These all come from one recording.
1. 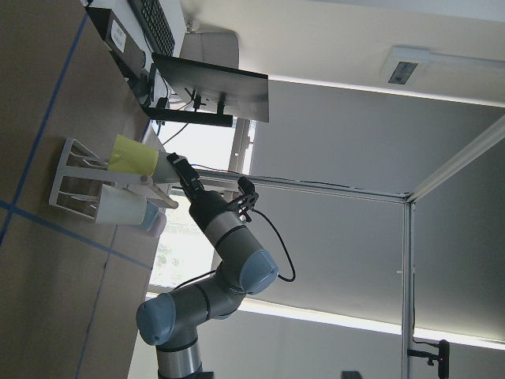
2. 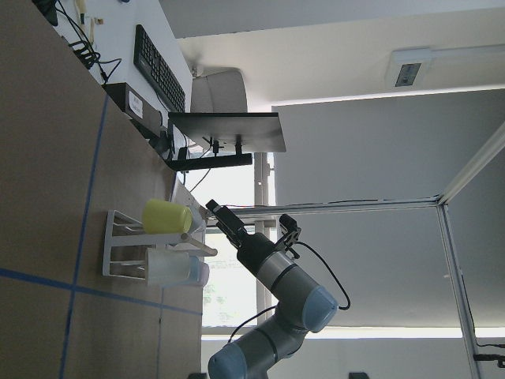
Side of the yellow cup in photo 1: left.
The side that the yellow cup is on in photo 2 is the left.
